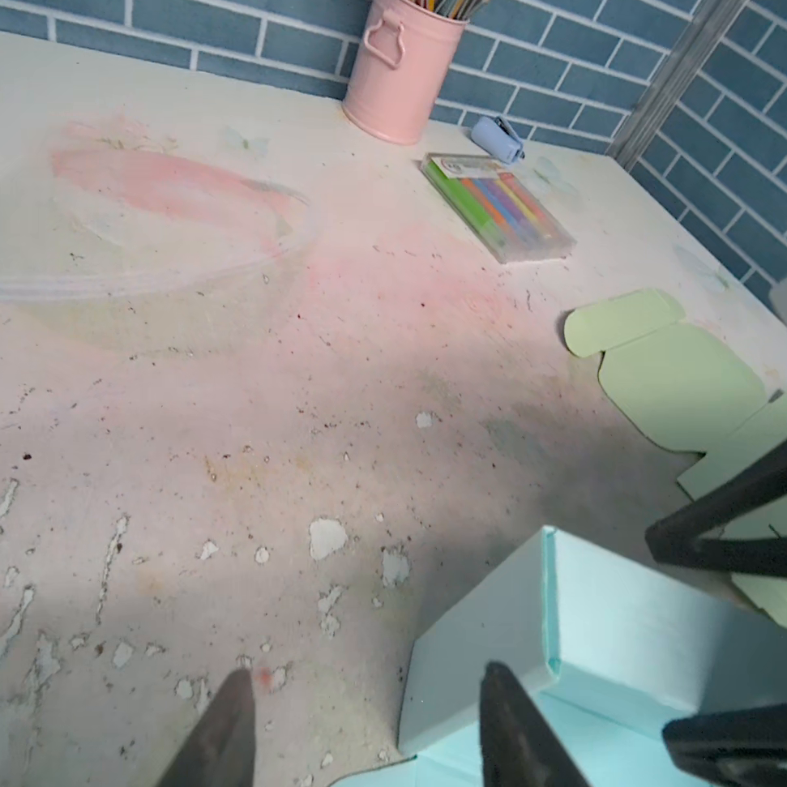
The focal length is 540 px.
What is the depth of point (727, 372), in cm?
50.6
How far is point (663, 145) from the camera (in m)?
0.820
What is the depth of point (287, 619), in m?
0.231
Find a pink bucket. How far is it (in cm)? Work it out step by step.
Pixel: (408, 44)
Edge pixels: (358, 51), (441, 85)
Apparent span = sqrt((441 - 358)^2 + (85 - 51)^2) = 90 px
Actual span ≈ 8.9 cm
Depth = focal length * actual span / apparent span = 540 * 8.9 / 90 = 53.4 cm
